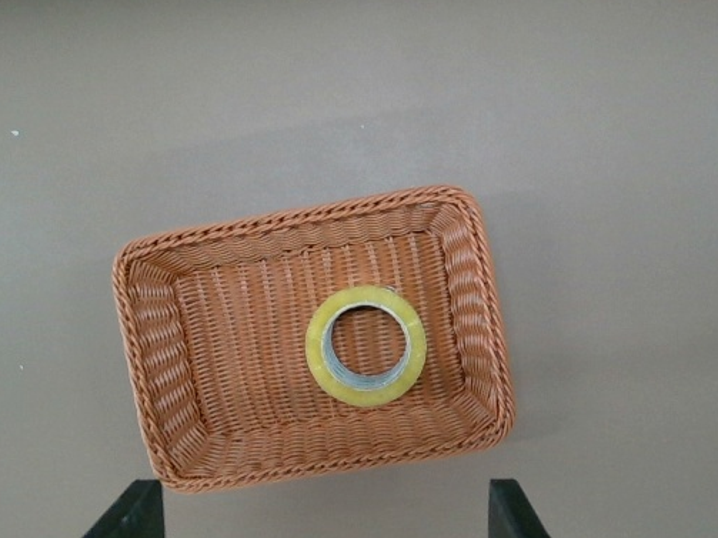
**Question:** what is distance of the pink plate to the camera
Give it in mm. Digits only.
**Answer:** Pink plate not visible.

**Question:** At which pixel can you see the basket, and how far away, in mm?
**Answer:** (x=314, y=470), 509 millimetres

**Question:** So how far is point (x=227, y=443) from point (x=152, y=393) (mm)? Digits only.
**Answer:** 95

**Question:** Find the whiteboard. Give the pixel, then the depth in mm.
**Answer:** Whiteboard not visible.

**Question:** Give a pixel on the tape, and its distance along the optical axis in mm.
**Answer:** (x=314, y=347), 508 millimetres

